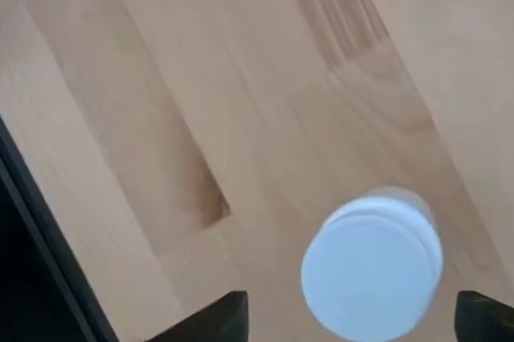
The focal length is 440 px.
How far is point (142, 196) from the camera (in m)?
0.207
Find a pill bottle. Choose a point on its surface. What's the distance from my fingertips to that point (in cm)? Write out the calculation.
Where the fingertips would meet: at (350, 307), depth ≈ 10.9 cm
Pill bottle: at (372, 266), depth ≈ 11.3 cm
Forward = object depth − fingertip depth = 11.3 − 10.9 = 0.4 cm
Right of the fingertips ≈ 0.6 cm
Down from the fingertips ≈ -1.0 cm
Straight-line distance = √(forward² + right² + down²) = √(0.4² + 0.6² + (-1.0)²) = 1.2 cm
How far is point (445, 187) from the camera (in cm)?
17.1
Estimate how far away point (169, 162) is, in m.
0.200
